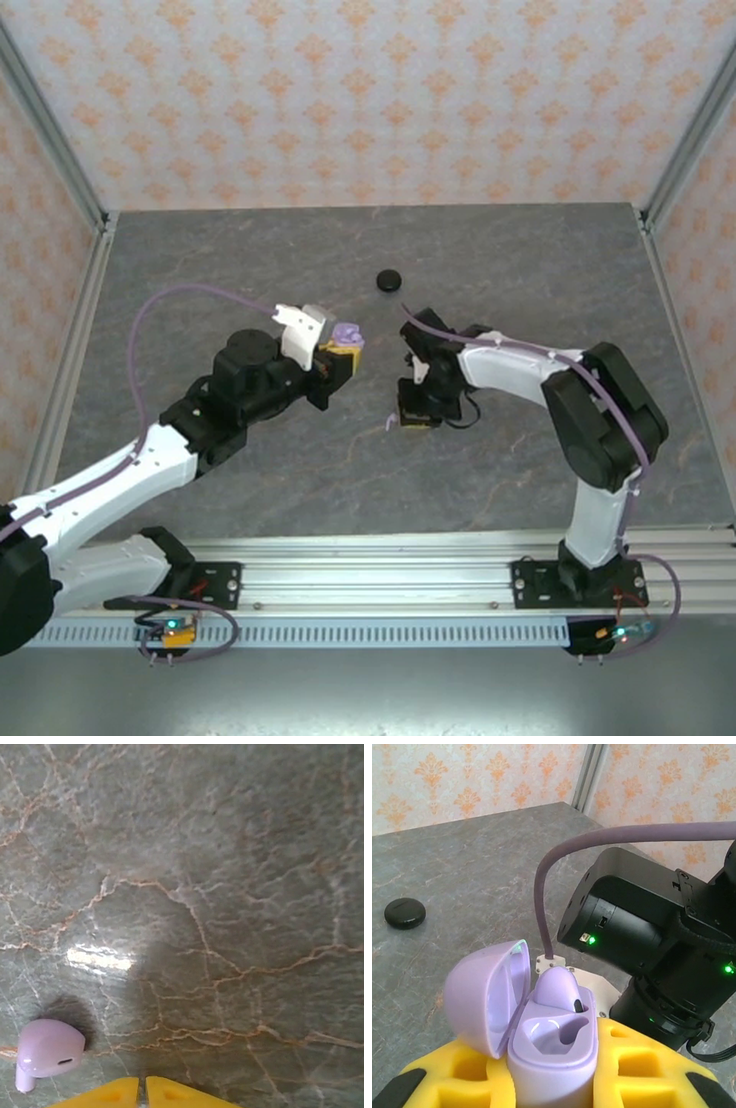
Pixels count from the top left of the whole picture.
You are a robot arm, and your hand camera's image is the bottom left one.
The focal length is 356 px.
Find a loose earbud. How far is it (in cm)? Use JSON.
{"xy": [49, 1050], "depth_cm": 8.6}
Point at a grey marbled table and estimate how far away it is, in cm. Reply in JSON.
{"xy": [257, 881], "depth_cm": 6.2}
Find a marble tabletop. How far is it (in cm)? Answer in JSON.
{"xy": [97, 957], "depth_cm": 8.1}
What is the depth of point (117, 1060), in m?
0.092
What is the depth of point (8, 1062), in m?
0.109
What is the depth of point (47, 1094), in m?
0.109
